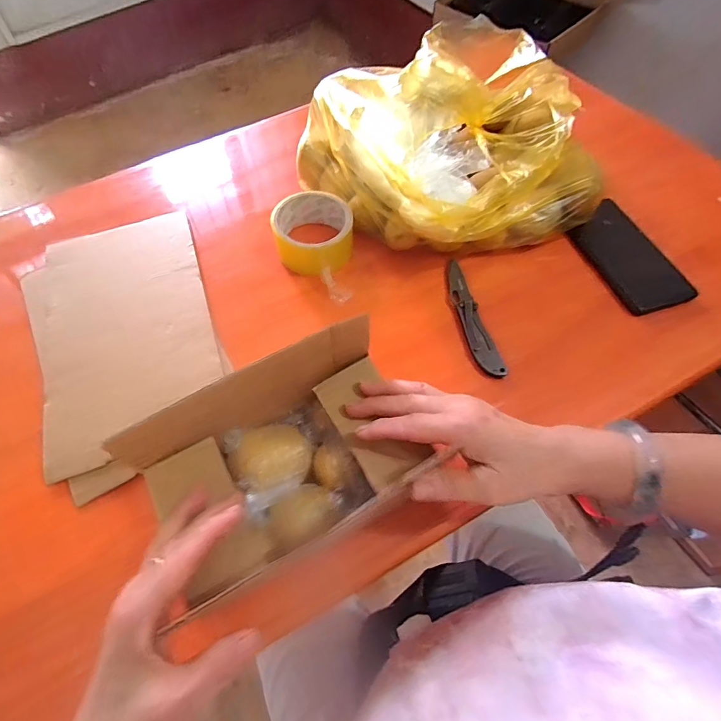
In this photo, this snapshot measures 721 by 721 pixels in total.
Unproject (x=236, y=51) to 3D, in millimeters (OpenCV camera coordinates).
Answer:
(-669, -1651, 2115)

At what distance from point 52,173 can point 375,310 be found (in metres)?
1.796

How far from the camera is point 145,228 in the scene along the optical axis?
0.501 meters

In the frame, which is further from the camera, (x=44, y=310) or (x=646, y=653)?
(x=44, y=310)

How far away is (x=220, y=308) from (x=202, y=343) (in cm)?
5.8

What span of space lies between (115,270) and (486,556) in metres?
0.563

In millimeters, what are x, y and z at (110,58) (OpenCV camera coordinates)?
(-1188, -1428, 1821)

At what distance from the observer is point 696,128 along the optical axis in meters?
1.123

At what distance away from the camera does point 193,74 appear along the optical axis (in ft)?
6.866

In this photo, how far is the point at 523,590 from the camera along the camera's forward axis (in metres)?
0.263

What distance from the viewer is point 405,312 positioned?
0.488m

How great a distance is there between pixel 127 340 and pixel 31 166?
178.7 cm

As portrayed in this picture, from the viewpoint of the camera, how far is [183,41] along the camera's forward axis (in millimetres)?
1969

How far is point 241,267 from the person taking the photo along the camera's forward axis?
50.3 centimetres

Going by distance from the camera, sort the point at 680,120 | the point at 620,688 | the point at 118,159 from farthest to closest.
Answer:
the point at 118,159 > the point at 680,120 > the point at 620,688

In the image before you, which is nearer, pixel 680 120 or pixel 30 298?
pixel 30 298

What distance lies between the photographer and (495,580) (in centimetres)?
45.7

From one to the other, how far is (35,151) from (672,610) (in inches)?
91.02

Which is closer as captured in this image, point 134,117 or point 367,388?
point 367,388

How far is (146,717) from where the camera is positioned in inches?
7.66

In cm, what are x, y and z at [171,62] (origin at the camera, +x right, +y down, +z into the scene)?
(-97.3, -152.4, 199.4)

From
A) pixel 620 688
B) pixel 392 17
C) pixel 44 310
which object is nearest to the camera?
pixel 620 688

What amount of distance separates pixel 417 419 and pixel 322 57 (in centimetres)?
249.1
